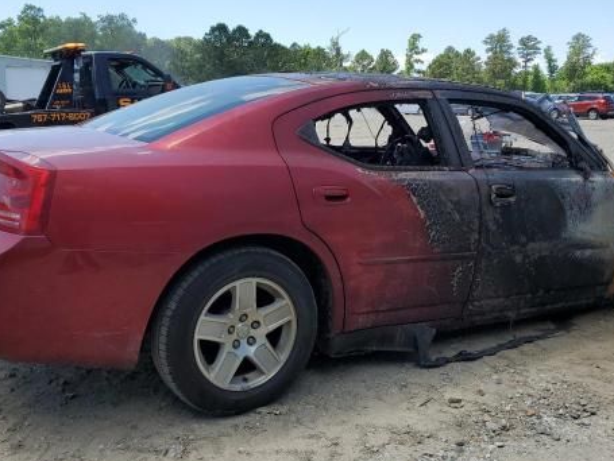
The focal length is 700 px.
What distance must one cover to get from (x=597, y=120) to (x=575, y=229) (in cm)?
4040

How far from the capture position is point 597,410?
3163 mm

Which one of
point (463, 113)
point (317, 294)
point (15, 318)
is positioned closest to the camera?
point (15, 318)

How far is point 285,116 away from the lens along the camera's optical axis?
3.17m

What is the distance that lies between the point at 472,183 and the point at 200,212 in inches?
59.3

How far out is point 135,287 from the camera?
2710 millimetres

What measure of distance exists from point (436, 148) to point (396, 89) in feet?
1.22

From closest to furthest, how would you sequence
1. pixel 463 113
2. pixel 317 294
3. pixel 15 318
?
pixel 15 318, pixel 317 294, pixel 463 113

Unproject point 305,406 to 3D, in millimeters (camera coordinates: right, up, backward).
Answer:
(-6, -789, -3132)

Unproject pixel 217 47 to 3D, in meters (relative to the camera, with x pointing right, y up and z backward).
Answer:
(-8.32, 17.09, -64.81)

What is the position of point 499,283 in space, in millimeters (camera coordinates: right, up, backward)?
(1026, -283, -3700)

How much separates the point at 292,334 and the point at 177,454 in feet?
2.31

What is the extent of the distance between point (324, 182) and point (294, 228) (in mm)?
266

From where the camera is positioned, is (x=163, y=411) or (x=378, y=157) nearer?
(x=163, y=411)

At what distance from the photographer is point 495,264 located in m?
3.65

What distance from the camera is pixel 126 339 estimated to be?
9.05ft

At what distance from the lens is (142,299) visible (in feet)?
8.96

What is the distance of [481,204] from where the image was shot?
356 cm

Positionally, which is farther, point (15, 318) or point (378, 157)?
point (378, 157)

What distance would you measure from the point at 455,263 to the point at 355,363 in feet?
2.39

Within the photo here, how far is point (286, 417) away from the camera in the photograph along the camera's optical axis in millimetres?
3029

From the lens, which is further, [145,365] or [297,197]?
[145,365]

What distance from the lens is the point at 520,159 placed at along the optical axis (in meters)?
3.98
